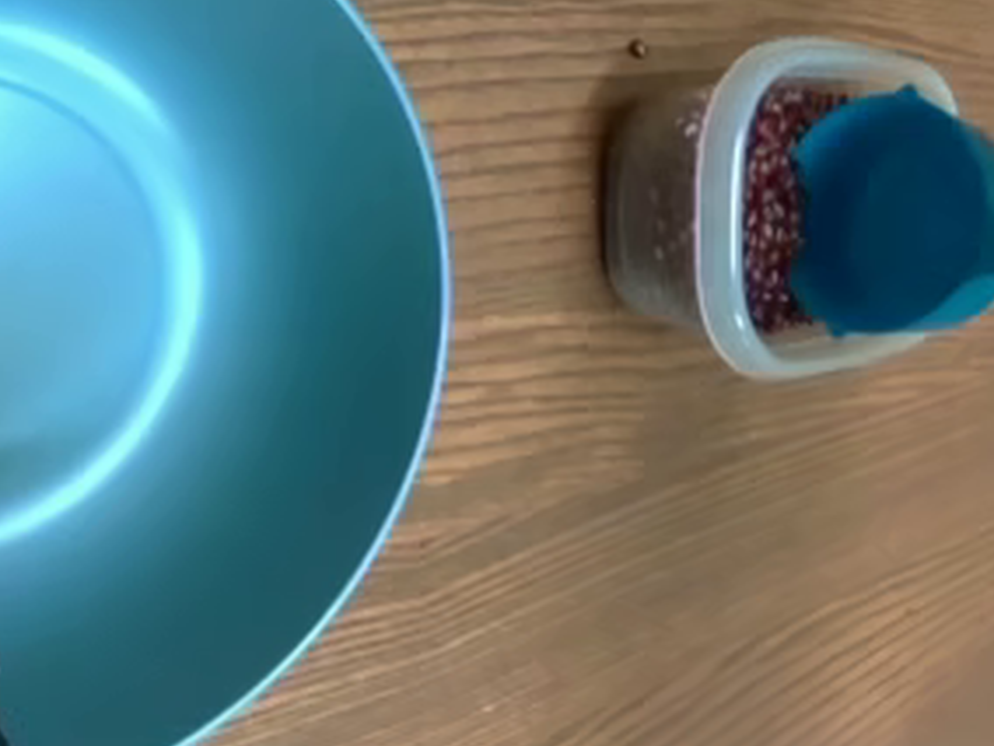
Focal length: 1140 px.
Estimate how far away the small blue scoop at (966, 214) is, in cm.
39.6
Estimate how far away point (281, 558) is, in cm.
24.5
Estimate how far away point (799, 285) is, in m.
0.423
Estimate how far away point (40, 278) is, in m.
0.255
